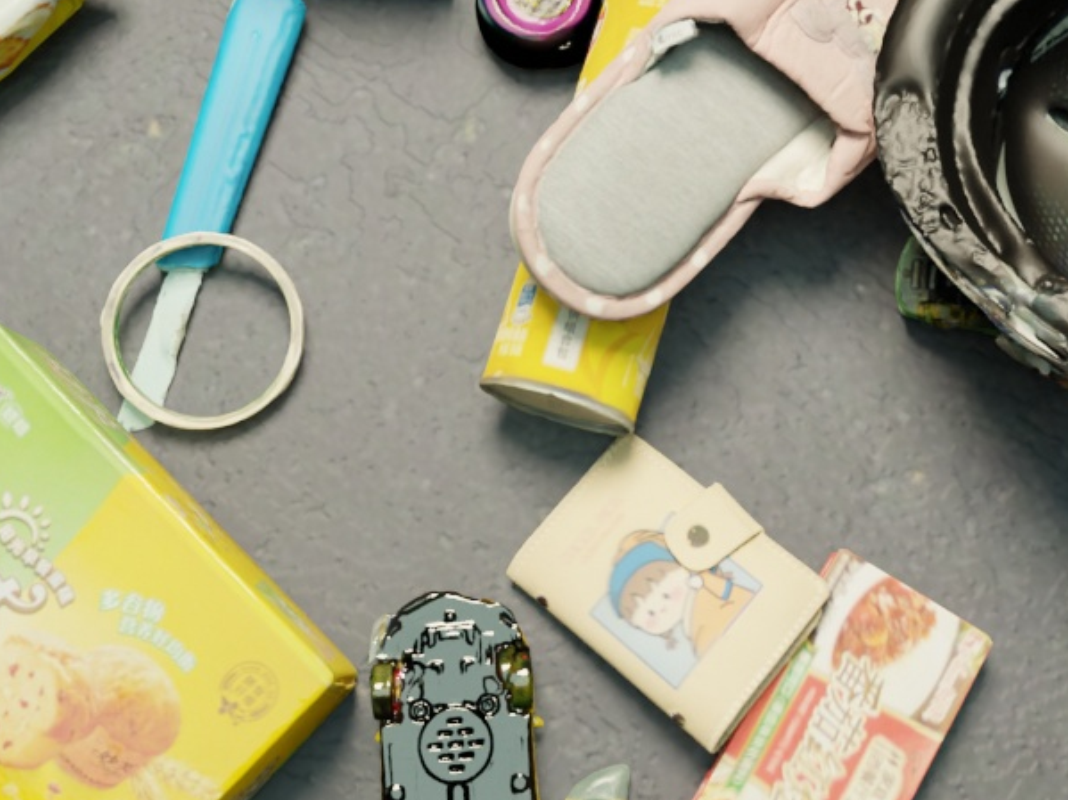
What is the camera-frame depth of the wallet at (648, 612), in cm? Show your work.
Opposite edges: (566, 493), (773, 674)
Physical size across the line of sight ≈ 11.5 cm
Size in the image = √((773 - 566)² + (674 - 493)²) = 275 px
Focal length ≈ 1640 px
Depth = focal length · physical size / size in the image = 1640 · 11.5 / 275 = 68.6 cm
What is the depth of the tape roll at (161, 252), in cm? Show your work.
Opposite edges: (98, 331), (305, 331)
Physical size across the line of sight ≈ 9.0 cm
Size in the image = 305 - 98 = 207 px
Depth = focal length · physical size / size in the image = 1640 · 9.0 / 207 = 71.3 cm
